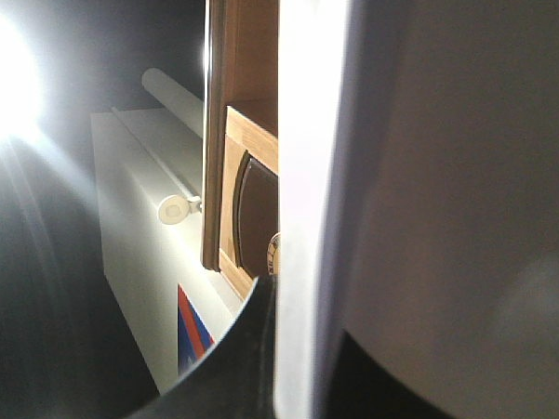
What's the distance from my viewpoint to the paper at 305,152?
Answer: It's 78 millimeters away.
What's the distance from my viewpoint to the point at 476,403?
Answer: It's 168 millimeters away.
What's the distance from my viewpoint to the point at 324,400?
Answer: It's 68 millimeters away.
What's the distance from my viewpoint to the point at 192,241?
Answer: It's 1522 millimeters away.
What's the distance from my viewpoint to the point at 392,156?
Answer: It's 149 millimeters away.
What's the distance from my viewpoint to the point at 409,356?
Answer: It's 150 millimeters away.
